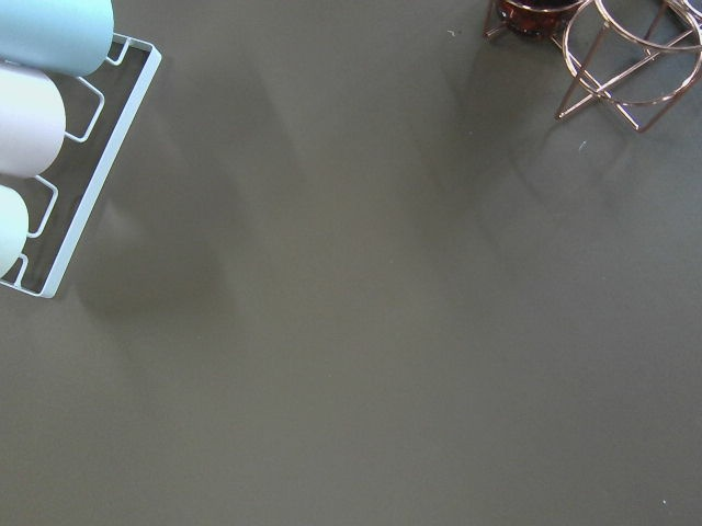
Is pixel (54, 34) at less than 0.24m from the camera? (yes/no)
No
Which object has the greater depth, pixel (91, 42) or pixel (400, 21)?
Pixel (400, 21)
Compute the depth of pixel (624, 366) in camera coordinates. Roughly is fine.
0.35m
So how far is pixel (304, 328) from pixel (624, 366)? Roughly is fine.
0.22m
Does pixel (146, 202) sit beyond the 0.8m mark from the camera? (yes/no)
No
How far is pixel (146, 202) located from pixel (54, 34)? Roughly is fine.
0.13m
Let me know the depth of pixel (304, 328). Roughly is fine.
0.38m
